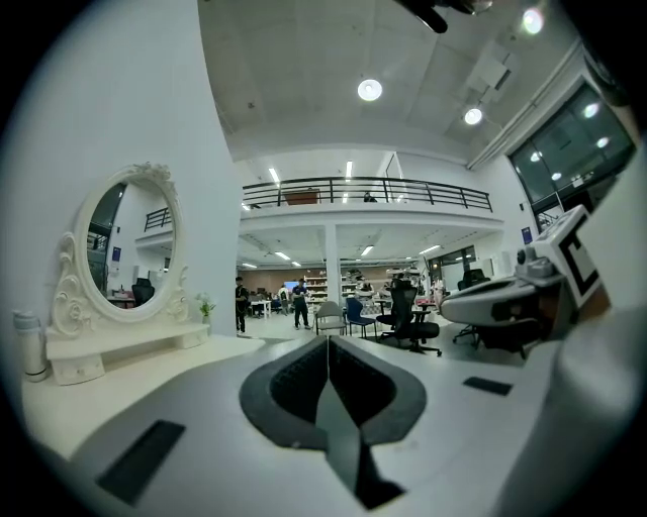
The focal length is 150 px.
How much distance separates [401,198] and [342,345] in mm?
4217

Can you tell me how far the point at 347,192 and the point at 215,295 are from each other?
3589 mm

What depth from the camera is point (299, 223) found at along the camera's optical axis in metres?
3.372

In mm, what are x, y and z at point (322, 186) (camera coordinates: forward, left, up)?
(3634, 67, 1843)

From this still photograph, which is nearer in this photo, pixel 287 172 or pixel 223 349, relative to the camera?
pixel 223 349

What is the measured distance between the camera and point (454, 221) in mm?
3212

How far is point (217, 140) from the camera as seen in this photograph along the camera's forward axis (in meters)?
0.870

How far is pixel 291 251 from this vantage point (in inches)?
208.19

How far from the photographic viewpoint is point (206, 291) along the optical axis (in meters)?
0.848

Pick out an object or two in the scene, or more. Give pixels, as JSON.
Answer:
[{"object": "mirror", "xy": [130, 247]}]

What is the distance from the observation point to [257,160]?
4.365 m

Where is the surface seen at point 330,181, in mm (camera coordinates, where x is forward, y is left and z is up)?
(3667, -115, 2006)

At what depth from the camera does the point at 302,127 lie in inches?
138.64

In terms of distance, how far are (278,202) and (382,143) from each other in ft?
11.376

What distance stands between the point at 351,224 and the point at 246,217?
2.540 meters

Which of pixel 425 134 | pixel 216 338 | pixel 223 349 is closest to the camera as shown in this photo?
pixel 223 349

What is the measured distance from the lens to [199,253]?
80.4 cm

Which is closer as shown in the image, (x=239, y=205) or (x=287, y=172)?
(x=239, y=205)
